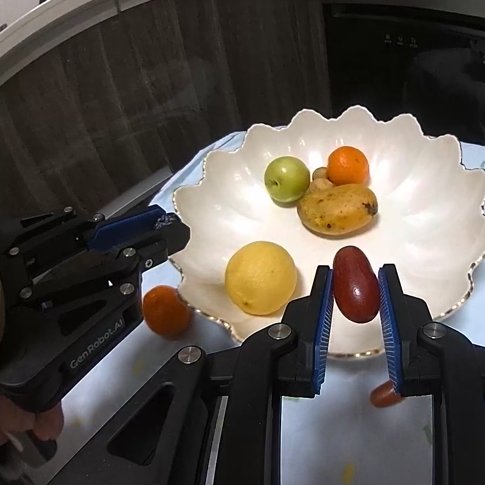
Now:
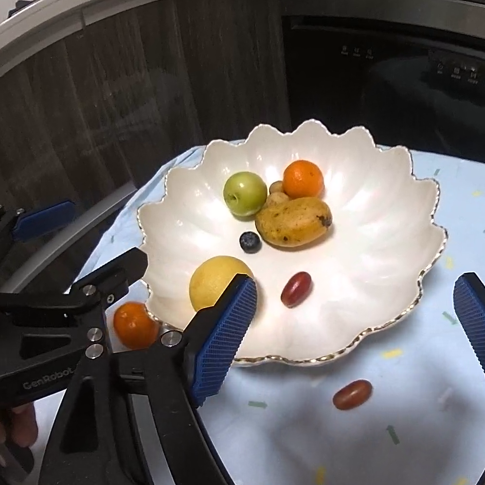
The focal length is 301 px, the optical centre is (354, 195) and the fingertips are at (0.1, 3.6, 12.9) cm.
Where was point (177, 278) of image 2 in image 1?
[213, 262]
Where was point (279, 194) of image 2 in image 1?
[323, 181]
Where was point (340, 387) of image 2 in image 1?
[377, 384]
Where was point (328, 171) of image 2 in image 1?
[374, 159]
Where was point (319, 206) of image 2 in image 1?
[365, 194]
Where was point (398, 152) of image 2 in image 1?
[446, 141]
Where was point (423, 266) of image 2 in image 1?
[473, 259]
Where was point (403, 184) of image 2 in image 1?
[451, 174]
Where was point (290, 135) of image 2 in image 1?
[335, 121]
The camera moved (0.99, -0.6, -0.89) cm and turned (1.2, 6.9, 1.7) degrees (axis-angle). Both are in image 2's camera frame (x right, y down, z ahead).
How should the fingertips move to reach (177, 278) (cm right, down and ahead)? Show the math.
In image 1: (213, 262)
Lens distortion: too large to triangulate
Estimated depth ≈ 23.1 cm
Right of the camera ≈ -16.0 cm
Down from the camera ≈ 7.5 cm
Offset = (right, down, depth) - fingertips = (-16.0, 7.5, 23.1) - (0.1, 3.6, 12.9) = (-16.1, 3.9, 10.2) cm
Between the fingers? no
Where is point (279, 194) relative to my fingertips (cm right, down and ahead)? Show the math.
In image 1: (323, 181)
Lens distortion: small
Corrected for the turn = (323, 181) rotated by (-1.2, -6.9, -1.7) degrees = (285, 189)
Shift in x = 285 - 279 = 6 px, too small to triangulate
Estimated depth ≈ 31.3 cm
Right of the camera = (x - centre x) × depth / focal length = (279 - 354) × 31.3 / 301 = -7.8 cm
Down from the camera = (y - centre y) × depth / focal length = (194 - 195) × 31.3 / 301 = -0.1 cm
Offset = (right, down, depth) - fingertips = (-7.8, -0.1, 31.3) - (0.1, 3.6, 12.9) = (-7.9, -3.7, 18.4) cm
Between the fingers? no
